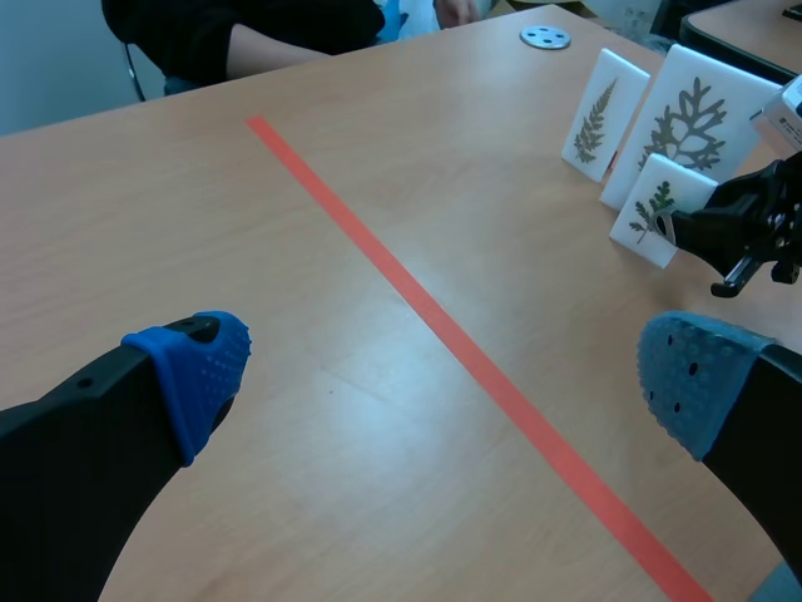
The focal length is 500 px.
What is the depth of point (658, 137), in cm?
42.3
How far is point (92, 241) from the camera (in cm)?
41.5
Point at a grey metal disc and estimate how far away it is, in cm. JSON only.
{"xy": [545, 35], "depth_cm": 74.1}
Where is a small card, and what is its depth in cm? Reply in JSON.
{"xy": [650, 207], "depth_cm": 41.3}
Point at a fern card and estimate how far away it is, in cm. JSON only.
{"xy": [600, 116], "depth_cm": 48.2}
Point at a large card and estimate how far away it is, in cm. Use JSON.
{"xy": [688, 119], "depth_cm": 39.9}
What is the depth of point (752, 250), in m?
0.322
